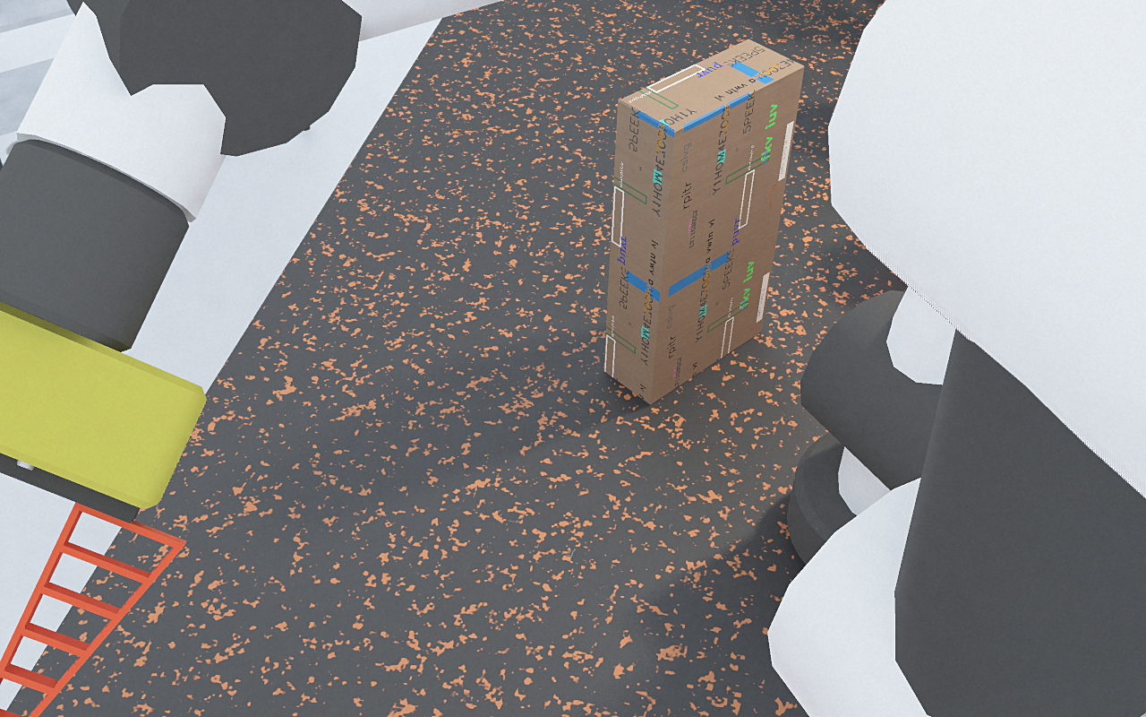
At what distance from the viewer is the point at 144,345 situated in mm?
2007

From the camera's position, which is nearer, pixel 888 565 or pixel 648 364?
pixel 888 565

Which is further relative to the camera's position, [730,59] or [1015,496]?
[730,59]

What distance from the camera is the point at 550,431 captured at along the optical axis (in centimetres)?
70.2

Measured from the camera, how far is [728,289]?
2.339 feet

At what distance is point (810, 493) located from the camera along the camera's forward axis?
2.051 feet

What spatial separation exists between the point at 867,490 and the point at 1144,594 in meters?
0.298

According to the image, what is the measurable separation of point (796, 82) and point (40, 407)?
0.420 metres

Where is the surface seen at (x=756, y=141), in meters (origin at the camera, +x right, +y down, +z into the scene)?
(0.095, -0.113, 0.653)

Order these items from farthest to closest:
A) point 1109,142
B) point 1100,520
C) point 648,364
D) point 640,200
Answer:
point 648,364
point 640,200
point 1100,520
point 1109,142

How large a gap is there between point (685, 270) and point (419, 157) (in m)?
0.307

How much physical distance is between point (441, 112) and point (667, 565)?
455 millimetres

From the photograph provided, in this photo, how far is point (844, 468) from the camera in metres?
0.616

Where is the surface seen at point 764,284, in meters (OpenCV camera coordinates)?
(0.113, -0.044, 0.740)

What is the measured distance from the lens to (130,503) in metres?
0.382

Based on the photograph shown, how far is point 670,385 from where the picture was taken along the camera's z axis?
724mm

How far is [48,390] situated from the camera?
1.233 feet
